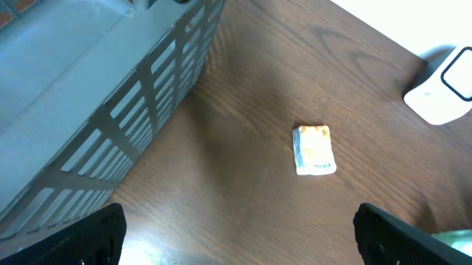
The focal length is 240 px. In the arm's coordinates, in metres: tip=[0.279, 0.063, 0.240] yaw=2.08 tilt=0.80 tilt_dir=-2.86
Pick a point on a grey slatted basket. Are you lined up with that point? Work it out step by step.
Grey slatted basket: pixel (66, 191)
Going straight down, the gripper lands at: (193, 212)
Error right in the image ~ -0.093 m
Error up in the image ~ 0.013 m
Image right, in the arm's axes = (cos(yaw), sin(yaw)) = (cos(2.08), sin(2.08)) = (-0.487, 0.873)
Image up, in the arm's axes = (-sin(yaw), cos(yaw)) = (-0.873, -0.487)
Move = error right * image right + error up * image up = -0.093 * (-0.487, 0.873) + 0.013 * (-0.873, -0.487) = (0.034, -0.088) m
Target = tip + move = (0.279, 0.063) + (0.034, -0.088) = (0.313, -0.025) m
Distance to move = sqrt(0.034**2 + (-0.088)**2) = 0.094 m
Lined up (within 0.02 m)? 0.094 >= 0.02, so no
